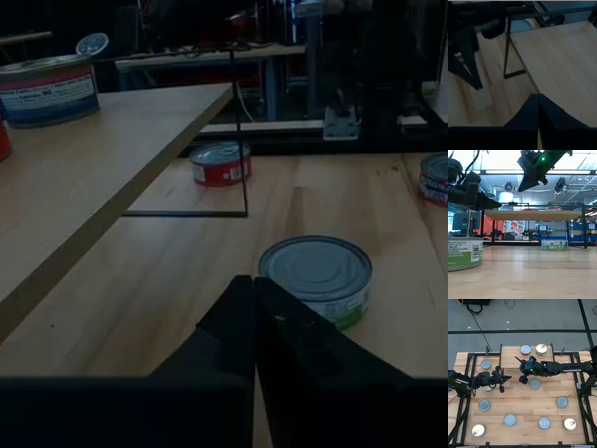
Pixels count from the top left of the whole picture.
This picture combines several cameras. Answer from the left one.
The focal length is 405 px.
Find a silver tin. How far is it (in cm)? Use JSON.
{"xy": [316, 276], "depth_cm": 29.9}
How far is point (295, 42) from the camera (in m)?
2.70
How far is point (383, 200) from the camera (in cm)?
45.1
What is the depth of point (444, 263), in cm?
34.2
